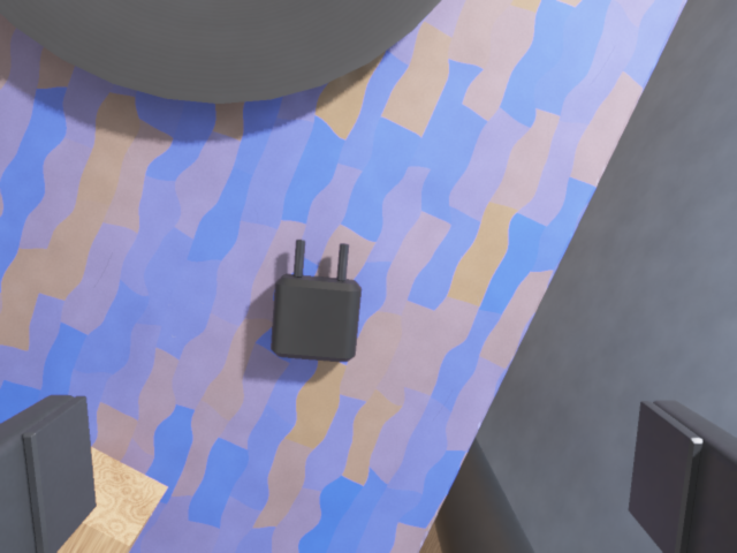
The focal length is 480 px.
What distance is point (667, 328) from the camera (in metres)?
0.564

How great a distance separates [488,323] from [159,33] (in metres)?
0.186

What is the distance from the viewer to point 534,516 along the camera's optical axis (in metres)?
0.662

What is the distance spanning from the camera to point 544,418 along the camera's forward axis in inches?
28.99

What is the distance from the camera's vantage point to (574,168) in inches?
8.58

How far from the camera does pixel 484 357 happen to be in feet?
0.756

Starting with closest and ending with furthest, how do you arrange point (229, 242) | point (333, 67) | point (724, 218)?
point (333, 67) < point (229, 242) < point (724, 218)

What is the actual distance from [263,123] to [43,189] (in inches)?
3.97

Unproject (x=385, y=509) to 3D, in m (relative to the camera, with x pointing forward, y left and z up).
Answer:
(0.241, -0.008, -0.116)

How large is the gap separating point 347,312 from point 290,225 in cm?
4.8

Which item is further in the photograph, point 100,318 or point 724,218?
point 724,218

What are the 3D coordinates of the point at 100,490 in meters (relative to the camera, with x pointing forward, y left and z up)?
(0.212, 0.117, -0.094)

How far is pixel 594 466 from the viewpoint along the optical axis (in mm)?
589

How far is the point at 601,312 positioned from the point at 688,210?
0.176m

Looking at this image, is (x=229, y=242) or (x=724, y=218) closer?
(x=229, y=242)

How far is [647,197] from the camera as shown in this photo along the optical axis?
27.86 inches

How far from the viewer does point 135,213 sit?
0.707ft
